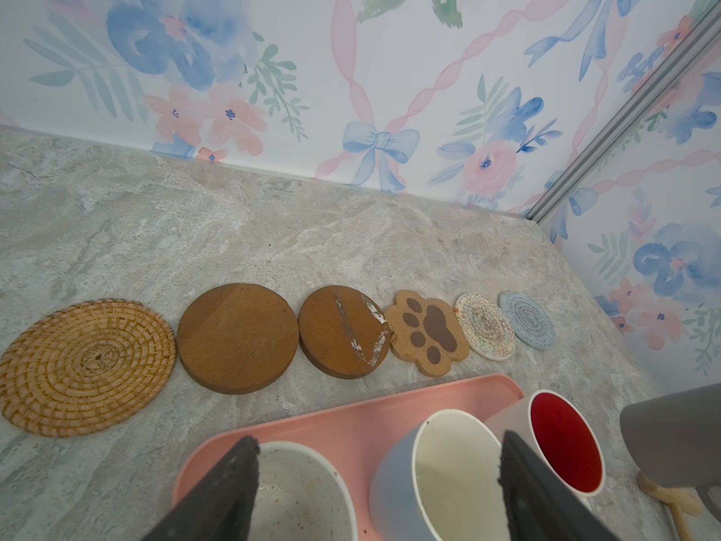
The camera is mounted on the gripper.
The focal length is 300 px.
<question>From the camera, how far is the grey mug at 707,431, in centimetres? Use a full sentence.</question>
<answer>The grey mug at 707,431 is at a depth of 25.3 centimetres.</answer>
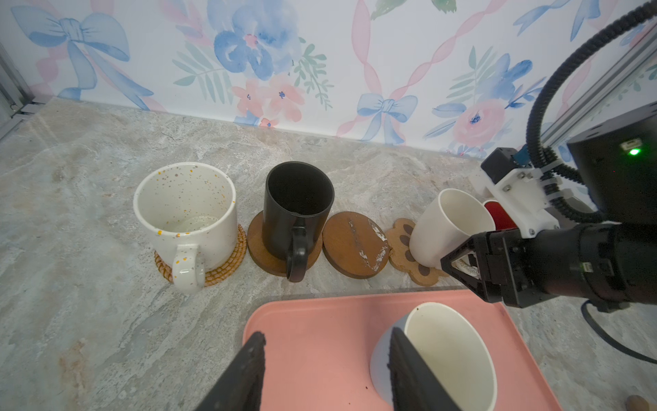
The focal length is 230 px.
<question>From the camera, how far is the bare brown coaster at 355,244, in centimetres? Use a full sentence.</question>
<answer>The bare brown coaster at 355,244 is at a depth of 35.4 centimetres.</answer>
